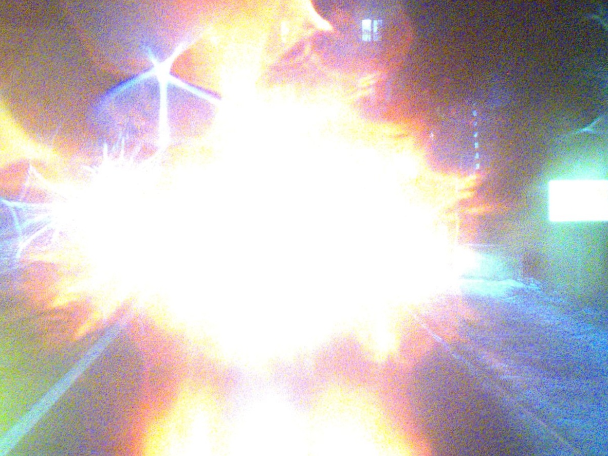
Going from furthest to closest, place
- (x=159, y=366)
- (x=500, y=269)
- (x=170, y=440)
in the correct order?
(x=500, y=269)
(x=159, y=366)
(x=170, y=440)

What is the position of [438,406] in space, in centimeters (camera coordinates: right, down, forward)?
(97, 128, 1272)

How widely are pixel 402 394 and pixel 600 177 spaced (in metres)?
13.6

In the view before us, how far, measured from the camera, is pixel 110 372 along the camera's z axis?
1474 cm

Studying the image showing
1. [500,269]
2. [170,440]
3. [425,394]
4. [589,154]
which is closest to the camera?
[170,440]

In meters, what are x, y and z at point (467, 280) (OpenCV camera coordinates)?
(2.66, 0.85, 28.60)

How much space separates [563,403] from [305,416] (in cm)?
337

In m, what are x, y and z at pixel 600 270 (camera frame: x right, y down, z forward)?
(4.37, 0.63, 26.04)

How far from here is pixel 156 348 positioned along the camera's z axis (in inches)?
661

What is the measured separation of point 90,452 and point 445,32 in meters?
43.3

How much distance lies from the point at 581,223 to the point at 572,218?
0.16m

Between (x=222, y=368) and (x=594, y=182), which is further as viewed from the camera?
(x=594, y=182)

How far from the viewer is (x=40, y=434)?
1110cm

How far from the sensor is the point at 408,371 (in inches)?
595

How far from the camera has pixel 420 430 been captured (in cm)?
1161

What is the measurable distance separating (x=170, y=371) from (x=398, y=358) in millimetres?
1976

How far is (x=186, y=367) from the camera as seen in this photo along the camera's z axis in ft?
50.7

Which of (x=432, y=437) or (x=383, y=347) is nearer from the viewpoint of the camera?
(x=432, y=437)

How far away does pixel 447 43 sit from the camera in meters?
52.7

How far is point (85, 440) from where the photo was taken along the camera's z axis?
1091cm

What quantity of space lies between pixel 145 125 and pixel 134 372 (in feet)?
205

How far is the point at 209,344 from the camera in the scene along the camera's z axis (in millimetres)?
15297

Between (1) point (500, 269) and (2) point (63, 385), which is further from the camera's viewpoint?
(1) point (500, 269)
